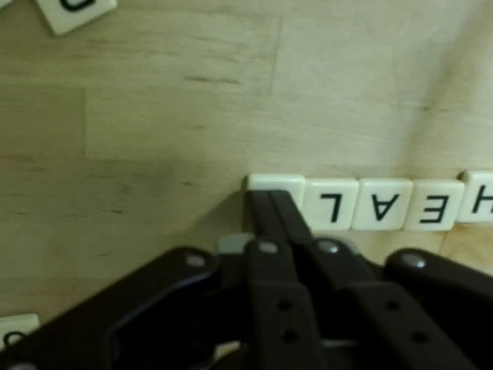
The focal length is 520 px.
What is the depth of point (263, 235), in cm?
13.6
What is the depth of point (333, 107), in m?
0.162
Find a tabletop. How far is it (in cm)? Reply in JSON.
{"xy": [152, 121], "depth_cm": 15.9}
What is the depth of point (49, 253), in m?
0.177
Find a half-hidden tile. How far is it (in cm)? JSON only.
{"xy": [8, 328], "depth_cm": 18.4}
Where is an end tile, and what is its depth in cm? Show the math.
Pixel: (276, 182)
Edges: (251, 174), (304, 193)
Size in pixels = √((304 − 251)² + (193 − 174)²) = 56 px
Physical size ≈ 1.9 cm
Depth = focal length × physical size / size in pixels = 520 × 1.9 / 56 = 17.6 cm
